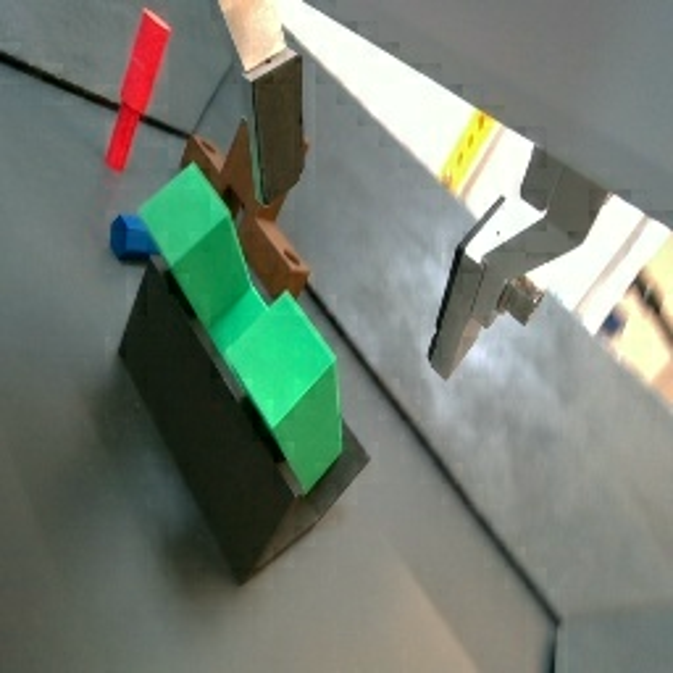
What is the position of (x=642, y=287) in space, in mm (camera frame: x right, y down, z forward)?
(488, -60, 633)

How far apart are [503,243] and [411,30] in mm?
43

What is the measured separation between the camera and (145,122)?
468 millimetres

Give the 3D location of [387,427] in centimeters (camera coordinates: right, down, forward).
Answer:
(5.2, 5.8, 36.1)

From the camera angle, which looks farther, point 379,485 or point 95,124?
point 95,124

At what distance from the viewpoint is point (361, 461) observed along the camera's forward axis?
0.24 m

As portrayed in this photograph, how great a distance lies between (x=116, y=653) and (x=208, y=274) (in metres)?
0.12

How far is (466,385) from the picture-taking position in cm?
39.4

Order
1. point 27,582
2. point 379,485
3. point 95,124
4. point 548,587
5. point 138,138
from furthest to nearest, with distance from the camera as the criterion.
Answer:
point 138,138, point 95,124, point 548,587, point 379,485, point 27,582

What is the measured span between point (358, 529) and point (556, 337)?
27.7 centimetres

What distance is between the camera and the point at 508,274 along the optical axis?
0.315ft

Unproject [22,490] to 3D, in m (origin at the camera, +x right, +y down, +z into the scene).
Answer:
(-0.115, 0.043, 0.153)

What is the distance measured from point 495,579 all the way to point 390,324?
0.19m

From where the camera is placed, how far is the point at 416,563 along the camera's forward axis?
0.879 feet

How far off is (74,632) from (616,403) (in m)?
0.44

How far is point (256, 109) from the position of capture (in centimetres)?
13.6

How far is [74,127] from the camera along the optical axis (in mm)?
356

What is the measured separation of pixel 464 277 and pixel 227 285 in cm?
12.9

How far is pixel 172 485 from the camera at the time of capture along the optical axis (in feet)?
0.64

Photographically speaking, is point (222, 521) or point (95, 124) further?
point (95, 124)

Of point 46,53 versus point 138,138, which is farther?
point 138,138

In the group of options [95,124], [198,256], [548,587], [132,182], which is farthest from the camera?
[95,124]

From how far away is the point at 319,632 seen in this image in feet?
0.63
